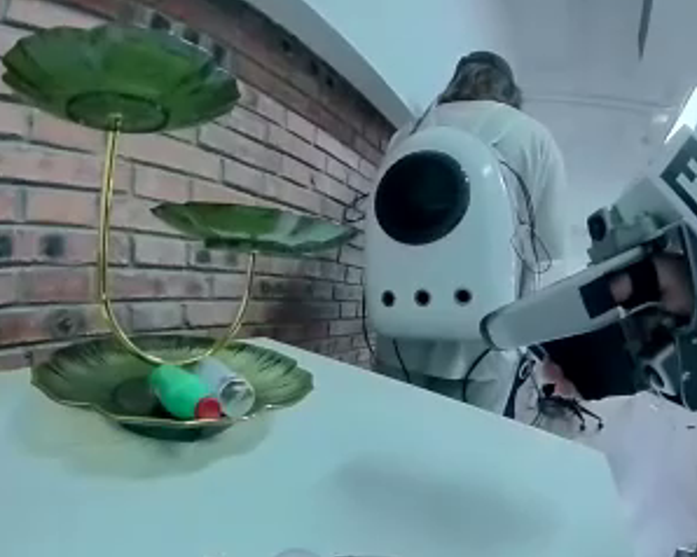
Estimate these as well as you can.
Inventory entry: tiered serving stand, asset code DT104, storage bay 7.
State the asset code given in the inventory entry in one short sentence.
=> The asset code is DT104.
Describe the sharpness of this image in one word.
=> Blurry
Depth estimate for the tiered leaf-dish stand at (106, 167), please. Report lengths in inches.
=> Roughly 9.0 in.
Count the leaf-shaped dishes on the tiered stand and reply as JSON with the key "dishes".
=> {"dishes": 3}
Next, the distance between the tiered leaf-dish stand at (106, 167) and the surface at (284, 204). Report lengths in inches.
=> Roughly 25.9 in in a straight line.
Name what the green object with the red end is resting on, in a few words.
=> The stand's lowest leaf-shaped dish
